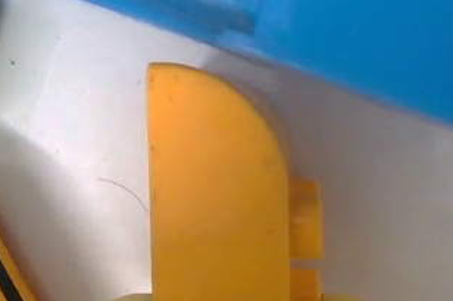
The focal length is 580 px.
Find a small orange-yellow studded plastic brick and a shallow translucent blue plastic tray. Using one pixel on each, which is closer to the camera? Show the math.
Small orange-yellow studded plastic brick: at (213, 191), depth ≈ 7.9 cm
Shallow translucent blue plastic tray: at (452, 30), depth ≈ 4.8 cm
Compare the depths: 4.8 < 7.9
Answer: shallow translucent blue plastic tray
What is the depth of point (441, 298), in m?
0.10
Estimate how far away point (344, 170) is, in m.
0.10
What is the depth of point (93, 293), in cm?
11.5
